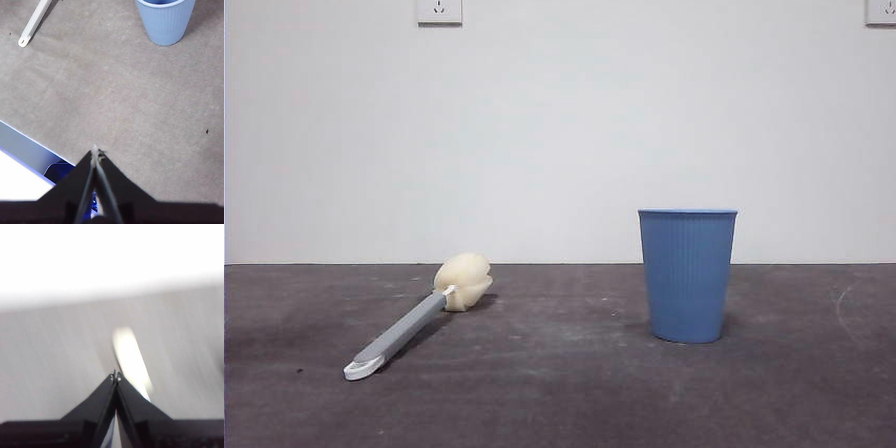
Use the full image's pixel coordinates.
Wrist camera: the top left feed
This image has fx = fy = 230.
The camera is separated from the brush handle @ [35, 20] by 0.435 m.
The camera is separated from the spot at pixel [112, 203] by 0.082 m.
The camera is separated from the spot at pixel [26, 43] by 0.433 m.
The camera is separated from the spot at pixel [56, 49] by 0.416 m.
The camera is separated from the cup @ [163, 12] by 0.288 m.
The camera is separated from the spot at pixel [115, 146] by 0.346 m.
